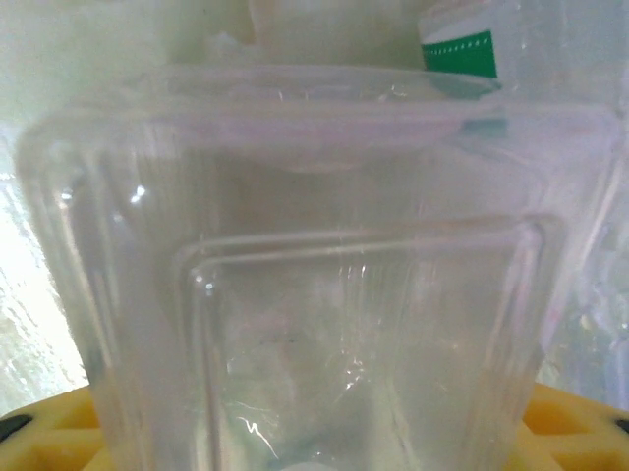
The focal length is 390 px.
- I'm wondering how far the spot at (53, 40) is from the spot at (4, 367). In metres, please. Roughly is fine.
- The distance is about 0.07 metres.
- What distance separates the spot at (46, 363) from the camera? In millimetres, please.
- Looks like 91 millimetres.
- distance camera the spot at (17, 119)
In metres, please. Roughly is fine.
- That's 0.07 metres.
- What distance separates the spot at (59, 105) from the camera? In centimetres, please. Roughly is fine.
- Around 7 centimetres.
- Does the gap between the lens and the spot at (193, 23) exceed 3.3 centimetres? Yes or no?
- yes
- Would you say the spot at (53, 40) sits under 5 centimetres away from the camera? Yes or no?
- no
